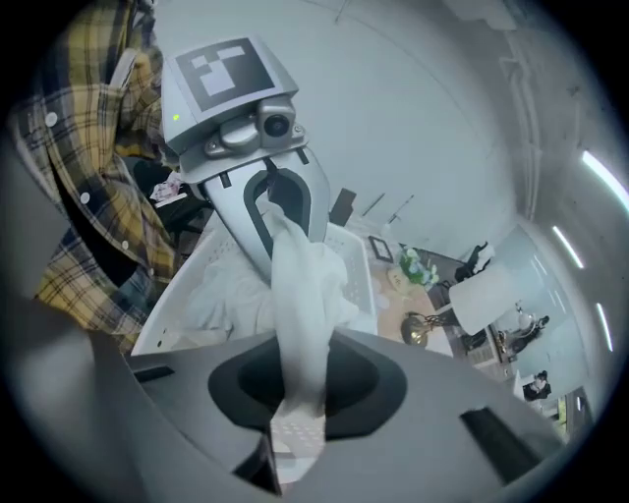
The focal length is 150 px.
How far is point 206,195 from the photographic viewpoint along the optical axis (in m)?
0.086

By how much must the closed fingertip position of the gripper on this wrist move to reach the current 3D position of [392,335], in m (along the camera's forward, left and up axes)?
(0.317, -0.271, -0.237)

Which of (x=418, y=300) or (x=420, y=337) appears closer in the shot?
(x=420, y=337)

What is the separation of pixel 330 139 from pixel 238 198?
1454 mm

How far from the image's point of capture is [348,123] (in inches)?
41.43

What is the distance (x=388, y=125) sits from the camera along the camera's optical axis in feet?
3.472

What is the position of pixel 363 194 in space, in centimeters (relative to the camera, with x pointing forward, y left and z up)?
(162.0, -57.2, 65.2)

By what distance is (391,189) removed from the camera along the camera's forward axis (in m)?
1.590

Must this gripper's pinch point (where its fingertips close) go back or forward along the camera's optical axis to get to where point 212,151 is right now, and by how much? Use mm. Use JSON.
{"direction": "back", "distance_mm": 32}

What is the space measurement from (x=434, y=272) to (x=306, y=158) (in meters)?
0.614

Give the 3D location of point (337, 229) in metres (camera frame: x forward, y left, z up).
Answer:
(0.308, -0.049, 0.043)

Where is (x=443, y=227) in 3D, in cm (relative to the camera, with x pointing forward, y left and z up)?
(218.6, -237.5, 41.0)

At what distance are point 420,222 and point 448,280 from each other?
1.547 meters

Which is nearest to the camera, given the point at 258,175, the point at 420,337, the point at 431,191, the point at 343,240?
the point at 258,175

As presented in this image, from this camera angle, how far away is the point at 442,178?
148.1 cm

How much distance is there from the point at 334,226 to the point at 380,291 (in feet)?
1.251

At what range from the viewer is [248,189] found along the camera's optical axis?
0.095 m

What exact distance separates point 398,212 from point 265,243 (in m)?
2.205

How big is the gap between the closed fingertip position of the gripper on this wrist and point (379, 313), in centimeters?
46.3

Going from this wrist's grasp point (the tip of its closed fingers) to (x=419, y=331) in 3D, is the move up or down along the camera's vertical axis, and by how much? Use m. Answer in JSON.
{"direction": "down", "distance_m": 0.235}

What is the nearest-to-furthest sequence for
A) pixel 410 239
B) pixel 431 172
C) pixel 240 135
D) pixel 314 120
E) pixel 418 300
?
pixel 240 135, pixel 418 300, pixel 314 120, pixel 431 172, pixel 410 239

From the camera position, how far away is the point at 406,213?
1.897 m

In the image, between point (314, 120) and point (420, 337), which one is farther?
point (314, 120)

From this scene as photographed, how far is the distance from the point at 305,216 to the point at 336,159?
1.483m

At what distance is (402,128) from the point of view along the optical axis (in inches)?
42.14

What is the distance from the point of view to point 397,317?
1.568 ft

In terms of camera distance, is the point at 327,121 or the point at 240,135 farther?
the point at 327,121
